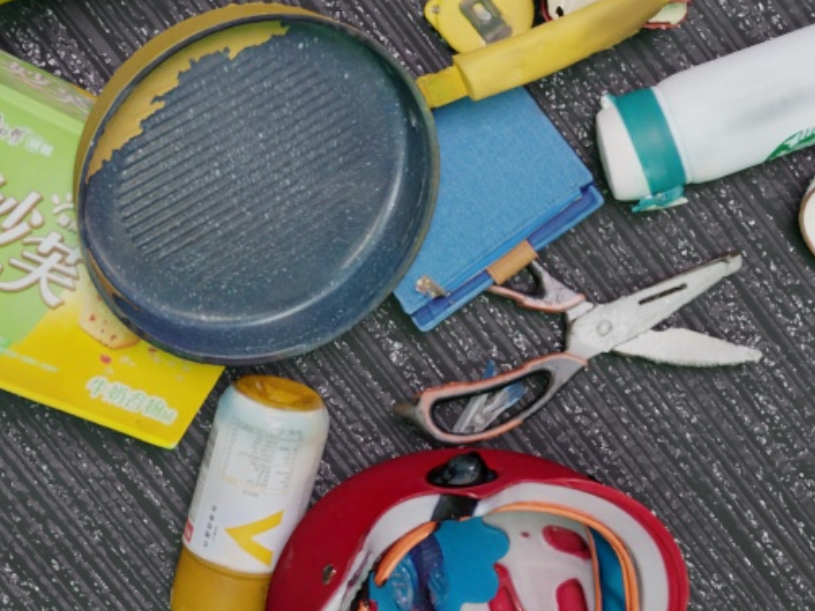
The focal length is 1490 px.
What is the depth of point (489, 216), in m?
0.845
